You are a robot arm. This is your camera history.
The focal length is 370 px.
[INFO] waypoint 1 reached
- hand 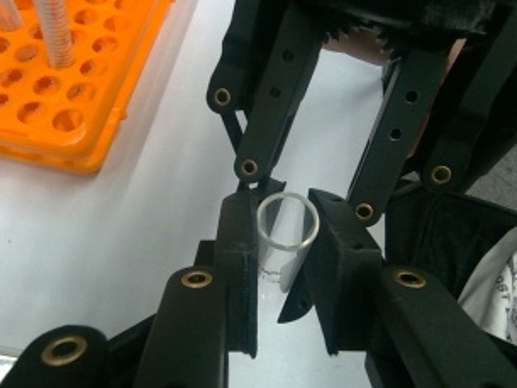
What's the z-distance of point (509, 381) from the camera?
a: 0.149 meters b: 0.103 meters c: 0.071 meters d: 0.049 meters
d
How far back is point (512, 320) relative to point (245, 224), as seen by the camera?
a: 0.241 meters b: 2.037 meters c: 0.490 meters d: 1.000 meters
a
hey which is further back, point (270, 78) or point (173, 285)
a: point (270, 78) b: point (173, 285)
a
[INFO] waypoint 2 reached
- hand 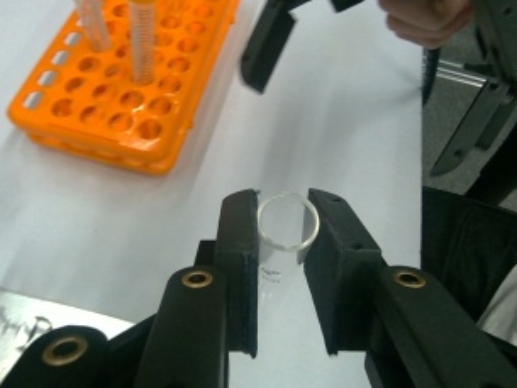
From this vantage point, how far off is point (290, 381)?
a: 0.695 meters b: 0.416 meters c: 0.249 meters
c
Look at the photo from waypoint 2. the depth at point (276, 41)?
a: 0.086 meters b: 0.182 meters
b
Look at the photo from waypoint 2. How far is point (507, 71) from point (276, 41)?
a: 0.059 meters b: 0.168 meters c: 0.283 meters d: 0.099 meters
d
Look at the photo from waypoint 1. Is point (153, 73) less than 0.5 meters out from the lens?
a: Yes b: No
a
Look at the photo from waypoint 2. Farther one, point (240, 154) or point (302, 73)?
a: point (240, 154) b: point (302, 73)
b
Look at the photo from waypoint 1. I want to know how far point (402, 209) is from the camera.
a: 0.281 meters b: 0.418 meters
b
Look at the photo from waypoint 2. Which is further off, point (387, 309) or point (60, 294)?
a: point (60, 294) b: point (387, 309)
a
